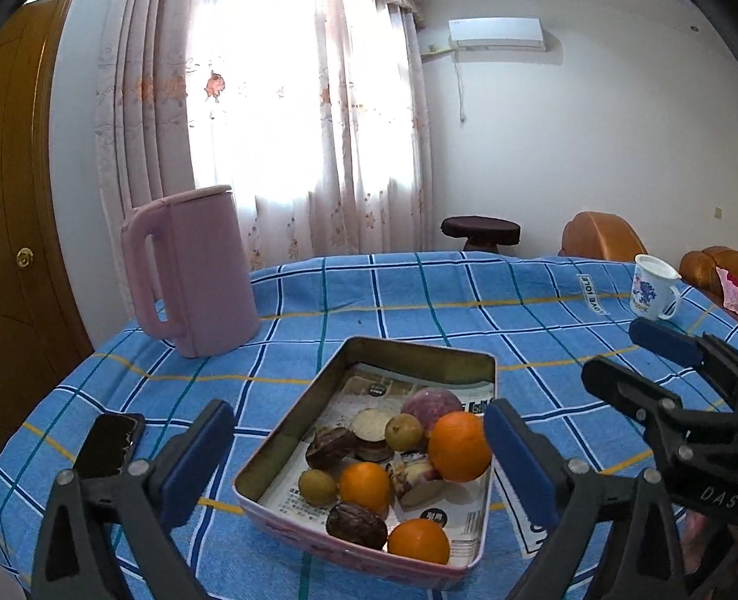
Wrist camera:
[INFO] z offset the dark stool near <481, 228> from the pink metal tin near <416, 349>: 1.720 m
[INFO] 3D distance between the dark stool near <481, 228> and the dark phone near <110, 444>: 2.194 m
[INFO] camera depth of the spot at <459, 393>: 0.276 m
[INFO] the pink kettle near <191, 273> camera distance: 0.323 m
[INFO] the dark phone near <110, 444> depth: 0.191 m
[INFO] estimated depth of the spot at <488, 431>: 0.100 m
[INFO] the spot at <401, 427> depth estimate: 0.187 m
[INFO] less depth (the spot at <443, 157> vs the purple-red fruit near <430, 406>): the purple-red fruit near <430, 406>
